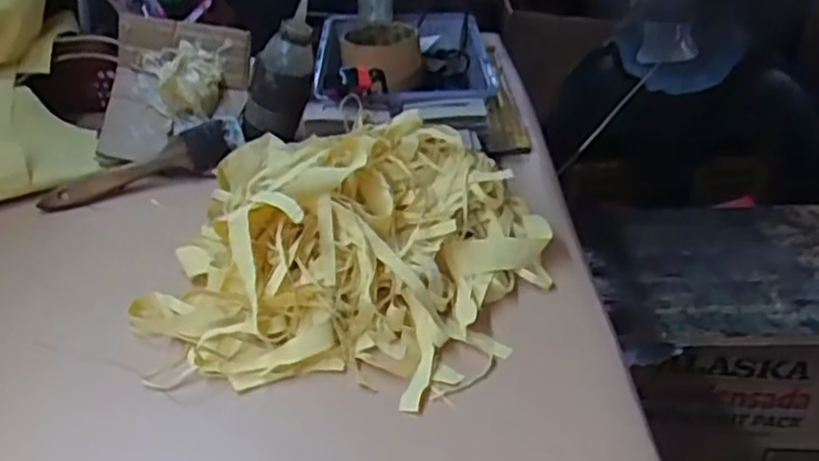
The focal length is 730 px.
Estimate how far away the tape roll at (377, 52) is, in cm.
77.4
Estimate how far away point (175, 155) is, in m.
0.612
